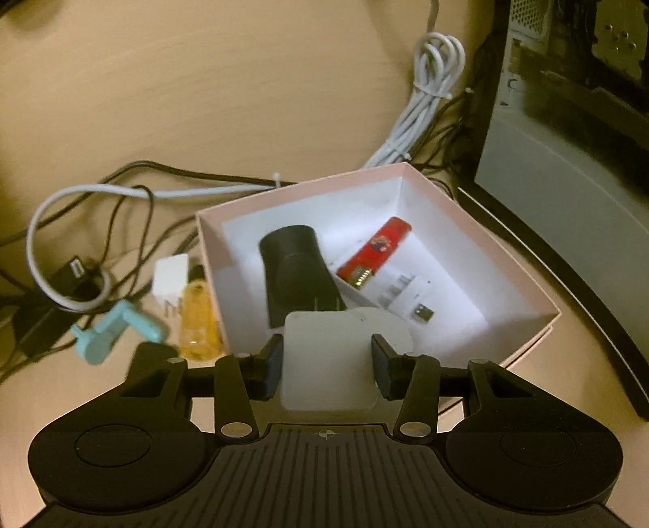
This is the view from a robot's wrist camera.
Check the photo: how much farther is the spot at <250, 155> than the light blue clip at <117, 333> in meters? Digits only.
0.064
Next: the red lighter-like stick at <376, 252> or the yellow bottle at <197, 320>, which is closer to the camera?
yellow bottle
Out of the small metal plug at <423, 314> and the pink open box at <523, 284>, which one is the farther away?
small metal plug
